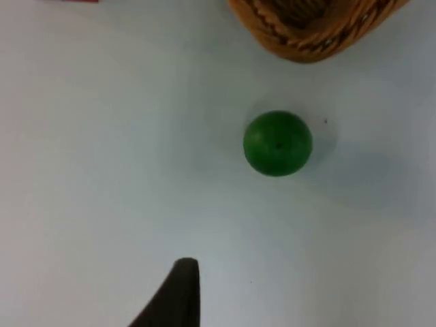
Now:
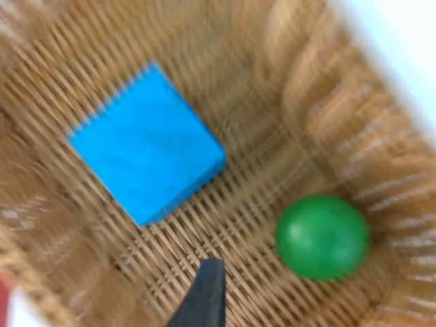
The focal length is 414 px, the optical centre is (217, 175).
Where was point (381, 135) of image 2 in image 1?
out of view
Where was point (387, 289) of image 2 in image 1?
out of view
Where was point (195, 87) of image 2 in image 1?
out of view
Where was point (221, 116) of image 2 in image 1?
out of view
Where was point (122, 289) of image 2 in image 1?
out of view
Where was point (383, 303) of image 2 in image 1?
out of view
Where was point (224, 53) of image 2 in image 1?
out of view
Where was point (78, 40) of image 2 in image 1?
out of view
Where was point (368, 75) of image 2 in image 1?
out of view
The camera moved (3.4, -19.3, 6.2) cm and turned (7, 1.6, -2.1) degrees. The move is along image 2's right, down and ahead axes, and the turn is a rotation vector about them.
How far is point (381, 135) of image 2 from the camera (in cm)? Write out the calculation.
In image 1: out of view, so can't triangulate
Depth ≈ 19.3 cm
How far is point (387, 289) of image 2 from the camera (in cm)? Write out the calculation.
In image 1: out of view, so can't triangulate
Depth ≈ 23.2 cm
